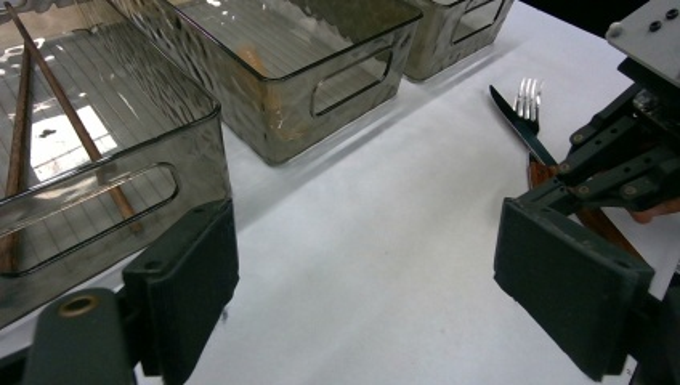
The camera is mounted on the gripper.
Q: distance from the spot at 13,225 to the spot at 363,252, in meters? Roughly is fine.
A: 0.17 meters
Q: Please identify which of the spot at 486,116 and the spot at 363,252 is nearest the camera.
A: the spot at 363,252
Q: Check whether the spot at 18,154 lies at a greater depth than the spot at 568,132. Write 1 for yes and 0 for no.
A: 0
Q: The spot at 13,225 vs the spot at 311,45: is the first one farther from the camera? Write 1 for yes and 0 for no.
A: 0
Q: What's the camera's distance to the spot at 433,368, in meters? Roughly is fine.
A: 0.19 meters
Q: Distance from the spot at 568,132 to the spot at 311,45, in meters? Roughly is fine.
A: 0.26 meters
